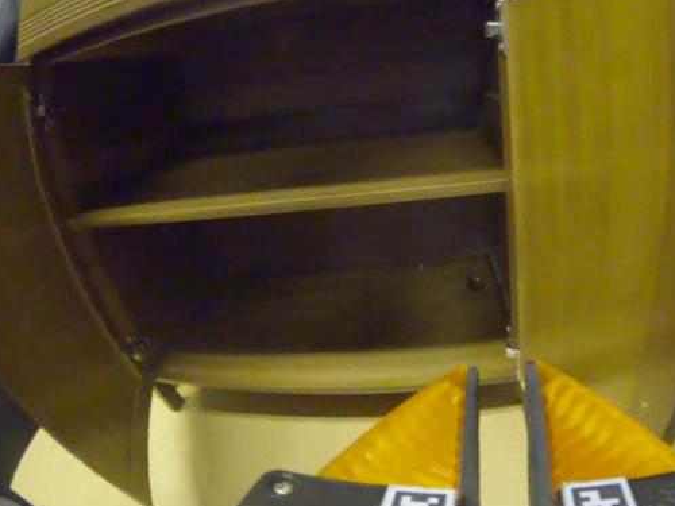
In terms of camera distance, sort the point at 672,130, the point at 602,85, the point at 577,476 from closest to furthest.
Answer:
1. the point at 577,476
2. the point at 672,130
3. the point at 602,85

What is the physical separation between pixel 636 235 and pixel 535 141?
0.151 metres

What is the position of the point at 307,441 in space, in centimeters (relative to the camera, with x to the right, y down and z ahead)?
(-6.1, 28.5, 53.7)

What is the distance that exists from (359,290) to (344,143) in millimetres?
272

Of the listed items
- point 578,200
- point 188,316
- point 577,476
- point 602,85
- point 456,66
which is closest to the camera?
point 577,476

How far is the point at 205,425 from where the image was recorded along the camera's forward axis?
0.596m

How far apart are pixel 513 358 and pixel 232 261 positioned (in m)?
0.538

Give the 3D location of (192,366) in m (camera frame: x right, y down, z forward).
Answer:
(-0.221, 0.186, 0.590)

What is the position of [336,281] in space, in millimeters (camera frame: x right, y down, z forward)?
(-3, 55, 744)

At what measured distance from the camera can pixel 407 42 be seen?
52.2 centimetres

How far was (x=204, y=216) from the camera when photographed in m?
0.421

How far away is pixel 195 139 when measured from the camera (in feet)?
2.130

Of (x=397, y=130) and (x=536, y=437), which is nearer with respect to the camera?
(x=536, y=437)

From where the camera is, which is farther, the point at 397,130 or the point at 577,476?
the point at 397,130

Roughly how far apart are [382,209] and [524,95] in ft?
1.458

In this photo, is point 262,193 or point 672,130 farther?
point 262,193

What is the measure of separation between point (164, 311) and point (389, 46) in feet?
1.829

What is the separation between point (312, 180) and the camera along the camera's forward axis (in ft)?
1.460

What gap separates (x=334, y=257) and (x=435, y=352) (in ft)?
0.992

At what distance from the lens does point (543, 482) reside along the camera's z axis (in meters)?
0.072

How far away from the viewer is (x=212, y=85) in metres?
0.602

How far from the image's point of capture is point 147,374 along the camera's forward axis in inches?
22.67

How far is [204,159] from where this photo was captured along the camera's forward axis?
61.6cm
